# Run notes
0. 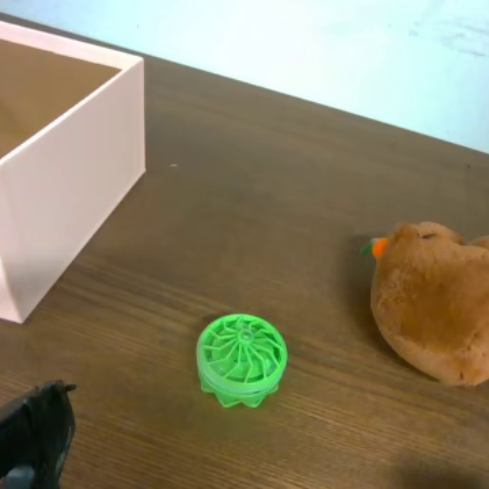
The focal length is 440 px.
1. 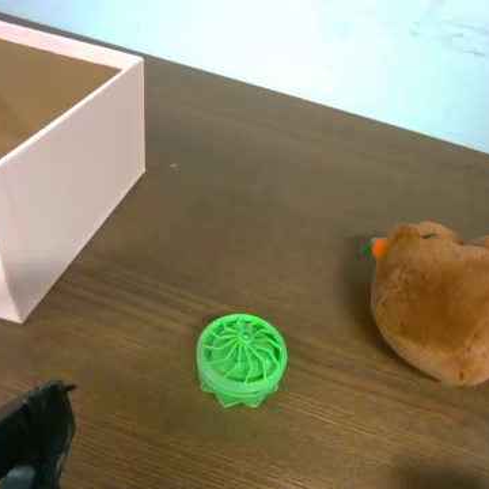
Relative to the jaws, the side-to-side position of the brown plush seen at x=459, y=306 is 9.8 centimeters right.
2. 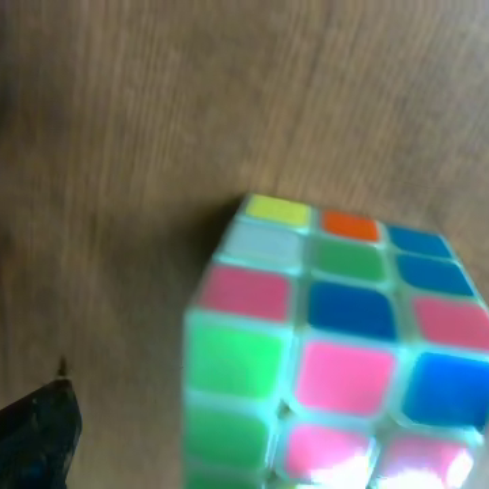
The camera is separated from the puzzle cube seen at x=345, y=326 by 7.5 centimeters.
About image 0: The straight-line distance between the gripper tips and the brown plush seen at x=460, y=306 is 18.4 centimeters.
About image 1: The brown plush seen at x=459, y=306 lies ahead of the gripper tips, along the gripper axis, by 14.1 centimeters.
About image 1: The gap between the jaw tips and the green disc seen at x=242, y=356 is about 15.6 centimeters.
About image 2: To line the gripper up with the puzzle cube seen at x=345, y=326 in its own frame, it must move 2.7 centimeters up.
